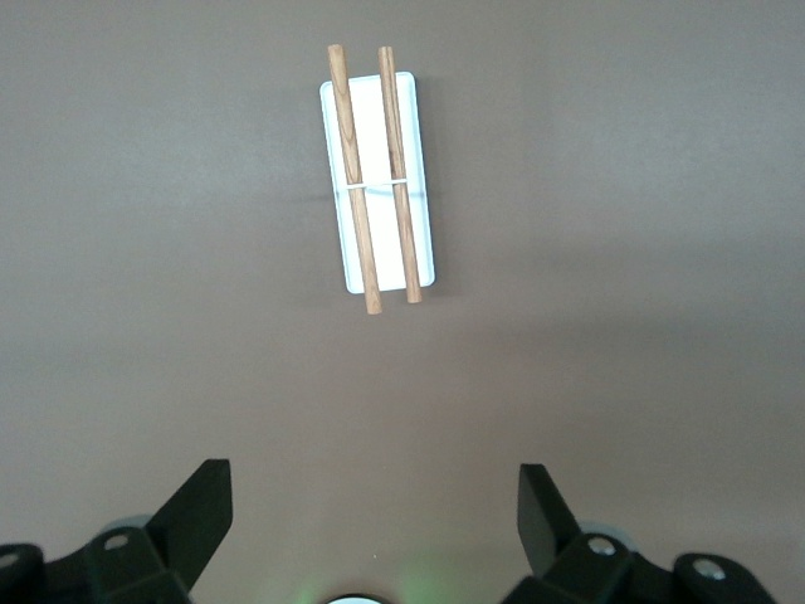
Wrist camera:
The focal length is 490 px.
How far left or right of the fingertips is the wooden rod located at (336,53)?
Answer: left 5.1 centimeters
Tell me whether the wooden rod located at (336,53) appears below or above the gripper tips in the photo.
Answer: above
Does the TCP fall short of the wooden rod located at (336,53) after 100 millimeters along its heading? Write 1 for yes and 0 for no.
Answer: 1
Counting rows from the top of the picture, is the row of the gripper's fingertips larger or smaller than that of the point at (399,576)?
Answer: smaller
